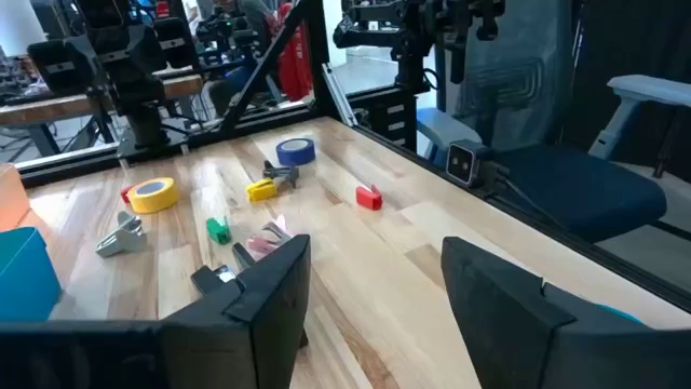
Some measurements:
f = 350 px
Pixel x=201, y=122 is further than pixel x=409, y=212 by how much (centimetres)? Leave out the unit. 34.1
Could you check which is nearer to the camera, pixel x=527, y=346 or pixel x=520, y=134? pixel x=527, y=346
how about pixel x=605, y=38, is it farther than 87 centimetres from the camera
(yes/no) Yes
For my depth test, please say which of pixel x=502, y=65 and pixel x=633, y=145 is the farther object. pixel x=633, y=145
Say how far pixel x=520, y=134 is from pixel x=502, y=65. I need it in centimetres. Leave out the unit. 27.2
